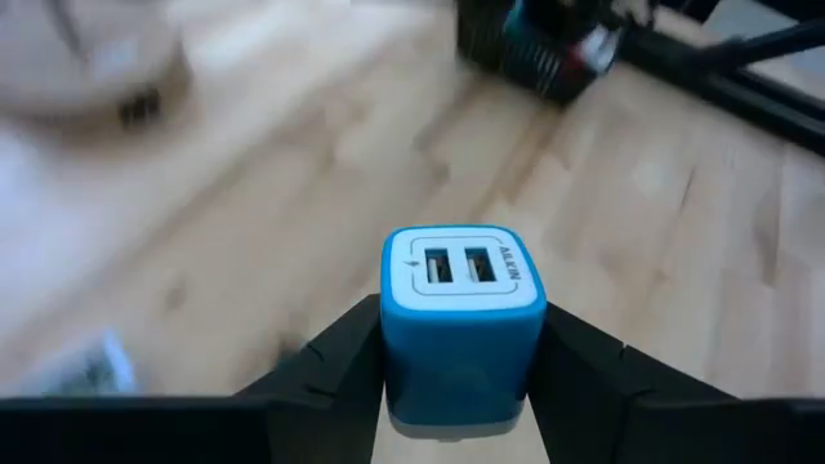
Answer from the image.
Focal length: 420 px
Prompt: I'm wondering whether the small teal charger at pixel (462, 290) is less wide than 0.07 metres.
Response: Yes

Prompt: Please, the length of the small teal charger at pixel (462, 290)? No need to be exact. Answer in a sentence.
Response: Physically, the small teal charger at pixel (462, 290) is about 0.05 metres in length.

